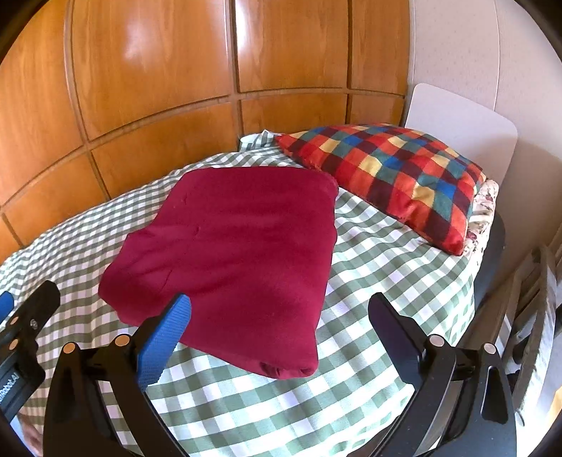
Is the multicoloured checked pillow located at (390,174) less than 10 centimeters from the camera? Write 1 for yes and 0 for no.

0

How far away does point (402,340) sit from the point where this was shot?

6.8 centimeters

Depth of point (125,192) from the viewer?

45.5 centimeters

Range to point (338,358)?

16.1 centimeters

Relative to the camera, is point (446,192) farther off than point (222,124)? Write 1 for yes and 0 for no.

0

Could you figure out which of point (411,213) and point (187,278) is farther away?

point (411,213)

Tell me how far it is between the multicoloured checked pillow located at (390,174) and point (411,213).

7.5 centimeters

